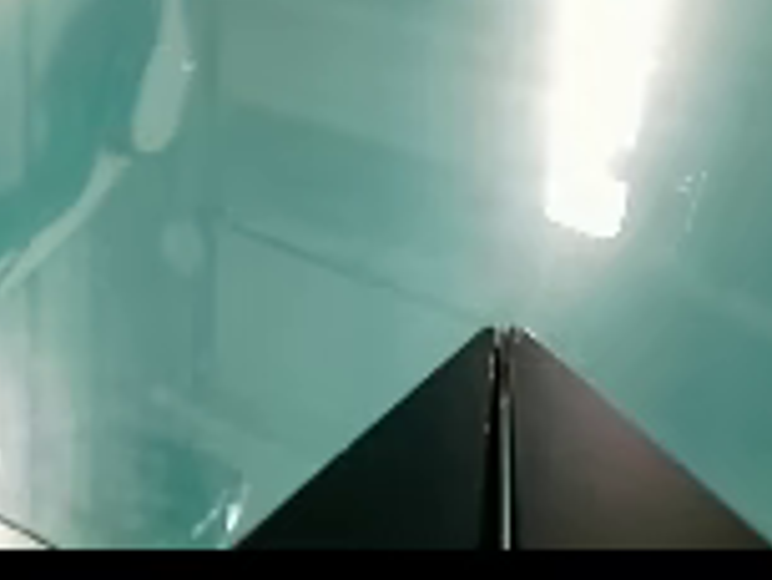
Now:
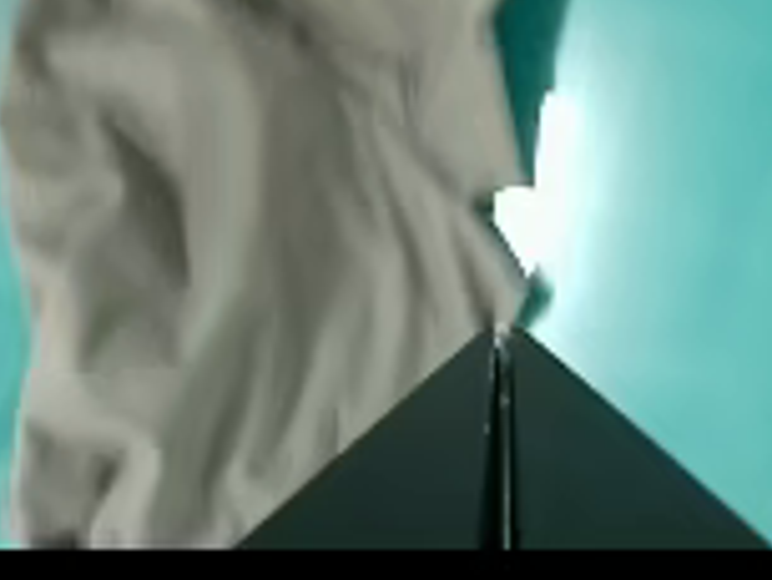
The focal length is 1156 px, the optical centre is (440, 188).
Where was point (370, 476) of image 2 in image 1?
on the gripper
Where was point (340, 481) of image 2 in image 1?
on the gripper
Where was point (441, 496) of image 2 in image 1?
on the gripper
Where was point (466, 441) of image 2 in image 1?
on the gripper
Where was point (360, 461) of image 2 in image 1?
on the gripper
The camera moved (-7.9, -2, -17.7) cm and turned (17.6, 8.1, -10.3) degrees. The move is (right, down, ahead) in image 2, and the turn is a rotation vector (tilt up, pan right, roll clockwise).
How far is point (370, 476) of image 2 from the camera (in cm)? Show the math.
Match in image 1: it moves with the camera, so can't triangulate
Depth ≈ 11.7 cm
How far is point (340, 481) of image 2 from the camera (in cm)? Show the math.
Match in image 1: it moves with the camera, so can't triangulate
Depth ≈ 11.6 cm
